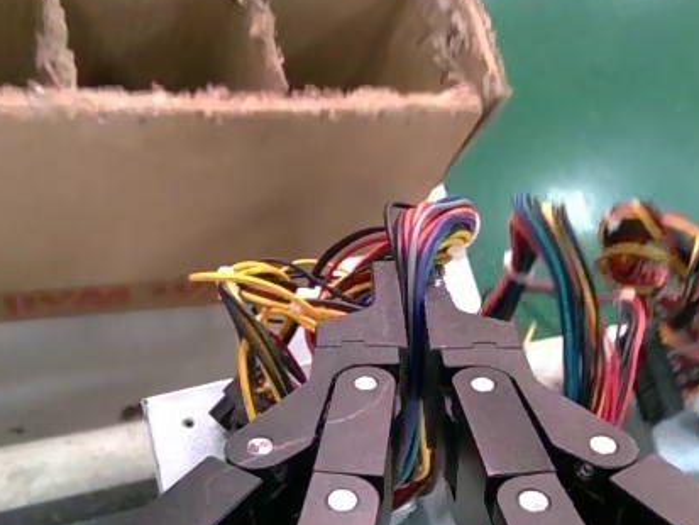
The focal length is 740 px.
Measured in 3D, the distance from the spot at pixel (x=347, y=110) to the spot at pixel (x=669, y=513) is 25.3cm.
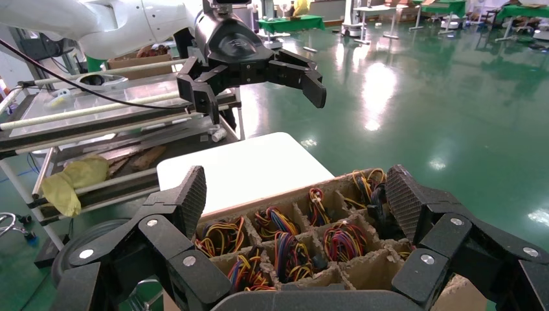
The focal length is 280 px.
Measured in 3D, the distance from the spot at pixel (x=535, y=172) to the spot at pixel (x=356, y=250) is 225.8cm.
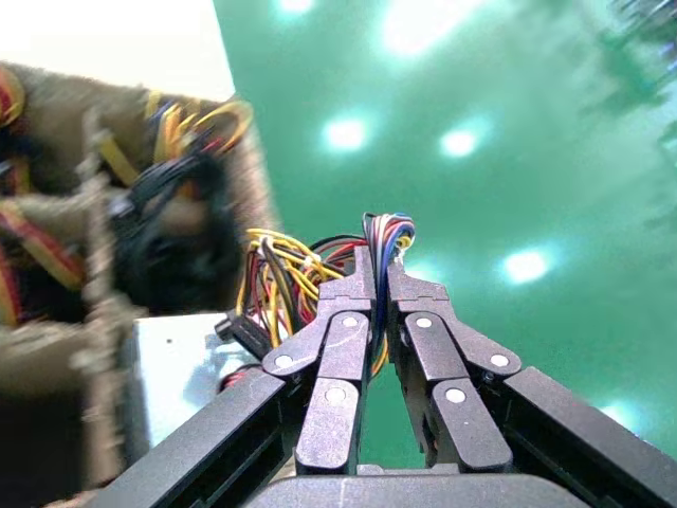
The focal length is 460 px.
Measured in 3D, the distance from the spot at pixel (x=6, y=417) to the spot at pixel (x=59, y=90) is 23.4cm.
